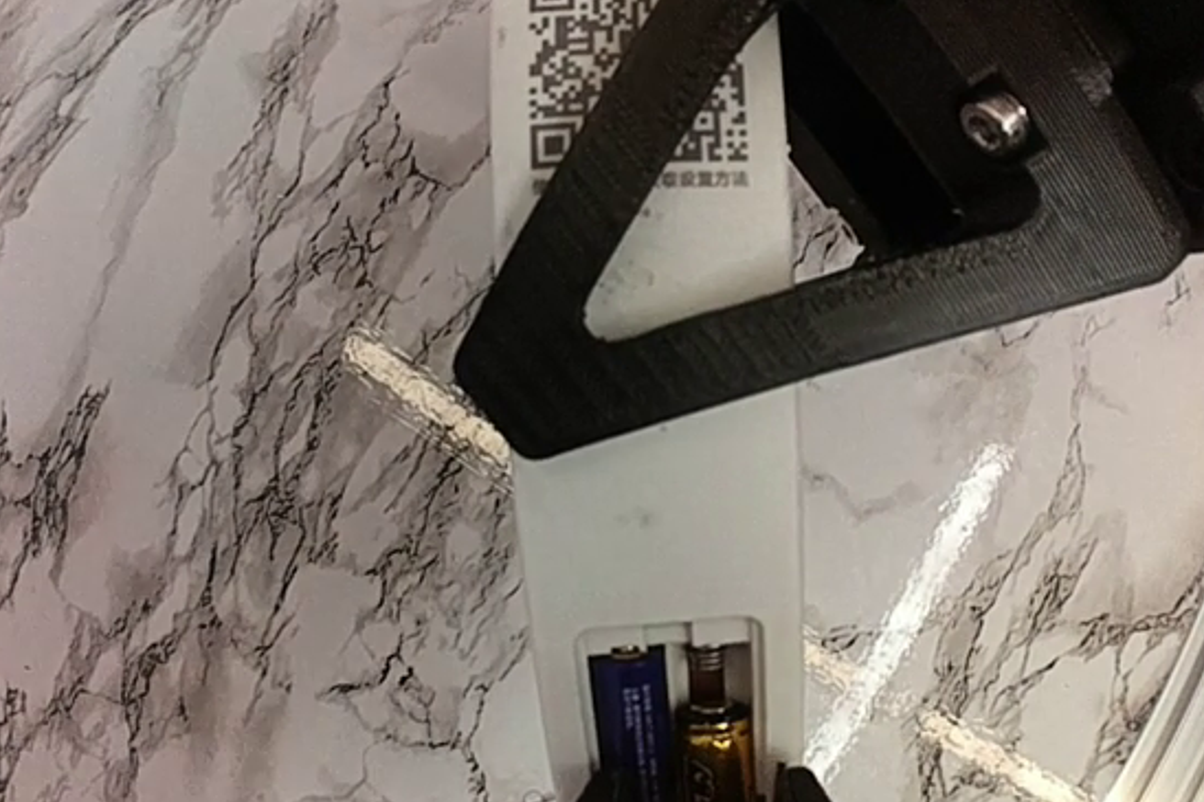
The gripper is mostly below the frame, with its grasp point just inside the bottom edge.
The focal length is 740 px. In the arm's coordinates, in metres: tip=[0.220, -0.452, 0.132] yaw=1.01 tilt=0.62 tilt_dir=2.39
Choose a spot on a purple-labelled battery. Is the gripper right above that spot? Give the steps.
Purple-labelled battery: pixel (631, 708)
Where the gripper would land: (704, 800)
Error right in the picture ≈ -0.010 m
Error up in the picture ≈ 0.015 m
Picture right, in the arm's axes = (cos(yaw), sin(yaw)) = (cos(1.01), sin(1.01)) = (0.532, 0.847)
Picture up, in the arm's axes = (-sin(yaw), cos(yaw)) = (-0.847, 0.532)
Move = error right · picture right + error up · picture up = -0.010 · (0.532, 0.847) + 0.015 · (-0.847, 0.532) = (-0.018, 0.000) m
Target = tip + move = (0.220, -0.452) + (-0.018, 0.000) = (0.202, -0.452) m
Length of the move = √((-0.018)² + 0.000²) = 0.018 m
Lined up (within 0.02 m)? 0.018 < 0.02, so yes
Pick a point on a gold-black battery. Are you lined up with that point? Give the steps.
Gold-black battery: pixel (719, 756)
Where the gripper would land: (704, 800)
Error right in the picture ≈ 0.002 m
Error up in the picture ≈ 0.008 m
Picture right, in the arm's axes = (cos(yaw), sin(yaw)) = (cos(1.01), sin(1.01)) = (0.532, 0.847)
Picture up, in the arm's axes = (-sin(yaw), cos(yaw)) = (-0.847, 0.532)
Move = error right · picture right + error up · picture up = 0.002 · (0.532, 0.847) + 0.008 · (-0.847, 0.532) = (-0.006, 0.006) m
Target = tip + move = (0.220, -0.452) + (-0.006, 0.006) = (0.214, -0.446) m
Length of the move = √((-0.006)² + 0.006²) = 0.008 m
Lined up (within 0.02 m)? 0.008 < 0.02, so yes
